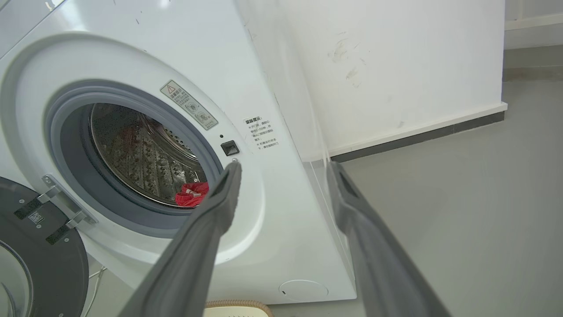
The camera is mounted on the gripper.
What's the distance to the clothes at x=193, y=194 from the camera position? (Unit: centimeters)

56.6 cm

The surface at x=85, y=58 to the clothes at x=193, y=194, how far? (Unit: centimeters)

37.1 cm

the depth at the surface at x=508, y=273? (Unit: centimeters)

43.5 cm

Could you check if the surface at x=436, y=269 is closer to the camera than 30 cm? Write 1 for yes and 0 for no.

0

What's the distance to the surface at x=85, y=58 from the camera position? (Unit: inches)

10.9 in

